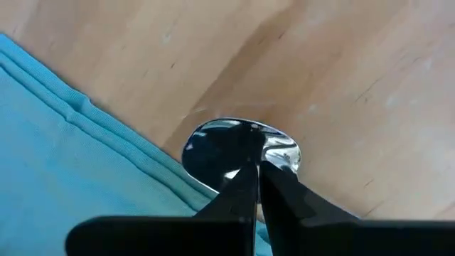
<question>If one arm comes in from the left edge of the photo and another from the right, which arm is farther from the napkin at x=64, y=163, right or left?</question>
<answer>Right.</answer>
<question>Pushed sideways the short way to the frame's border, which border does the napkin at x=64, y=163 hit, right or left?</question>
<answer>Left.</answer>
